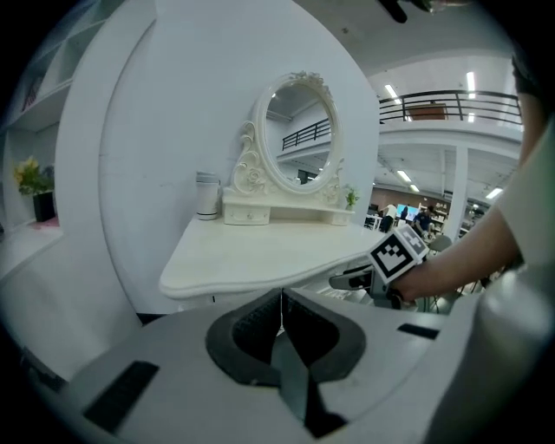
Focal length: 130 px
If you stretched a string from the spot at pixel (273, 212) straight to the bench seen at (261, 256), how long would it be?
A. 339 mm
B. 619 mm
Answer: A
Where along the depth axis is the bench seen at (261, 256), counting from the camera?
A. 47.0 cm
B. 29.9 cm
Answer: B
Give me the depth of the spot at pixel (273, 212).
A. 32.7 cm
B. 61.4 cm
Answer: B
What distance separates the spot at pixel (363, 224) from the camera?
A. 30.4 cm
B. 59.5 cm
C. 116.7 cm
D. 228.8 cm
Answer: C
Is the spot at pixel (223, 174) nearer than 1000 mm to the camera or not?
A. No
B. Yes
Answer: B
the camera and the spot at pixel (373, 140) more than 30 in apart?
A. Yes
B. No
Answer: A
